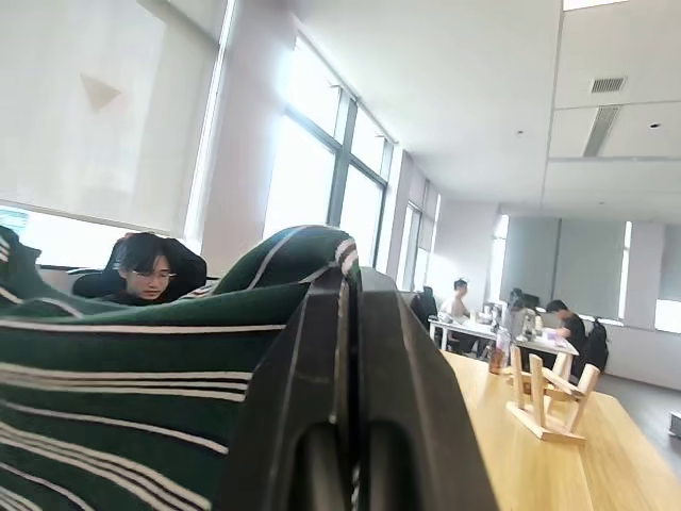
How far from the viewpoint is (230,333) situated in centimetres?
10.8

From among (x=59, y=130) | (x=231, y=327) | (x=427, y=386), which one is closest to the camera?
(x=427, y=386)

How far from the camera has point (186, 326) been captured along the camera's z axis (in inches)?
4.54

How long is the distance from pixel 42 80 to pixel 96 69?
0.246m

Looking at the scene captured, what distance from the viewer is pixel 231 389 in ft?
0.353

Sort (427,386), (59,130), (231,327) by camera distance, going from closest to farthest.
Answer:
(427,386), (231,327), (59,130)

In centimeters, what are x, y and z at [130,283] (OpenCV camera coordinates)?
(-69.2, 4.8, 104.4)

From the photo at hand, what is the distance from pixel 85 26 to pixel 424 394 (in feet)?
7.282

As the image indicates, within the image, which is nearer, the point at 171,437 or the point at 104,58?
the point at 171,437

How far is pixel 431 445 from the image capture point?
2.12 inches

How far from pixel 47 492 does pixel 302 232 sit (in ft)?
0.499

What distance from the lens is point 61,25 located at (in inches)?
55.58

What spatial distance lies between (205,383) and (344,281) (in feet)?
0.215

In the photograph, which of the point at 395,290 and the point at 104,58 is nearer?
the point at 395,290

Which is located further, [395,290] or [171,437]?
[171,437]

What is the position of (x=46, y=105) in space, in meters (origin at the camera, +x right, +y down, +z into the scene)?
(-1.329, -0.725, 1.414)

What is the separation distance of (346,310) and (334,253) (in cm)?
3.1

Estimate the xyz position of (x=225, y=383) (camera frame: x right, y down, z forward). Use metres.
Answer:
(-0.040, 0.039, 0.109)

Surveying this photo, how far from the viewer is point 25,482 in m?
0.134

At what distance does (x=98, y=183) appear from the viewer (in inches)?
63.52

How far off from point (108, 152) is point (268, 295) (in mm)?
2024

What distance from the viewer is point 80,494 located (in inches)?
4.95

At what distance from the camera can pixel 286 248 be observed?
11.2 cm
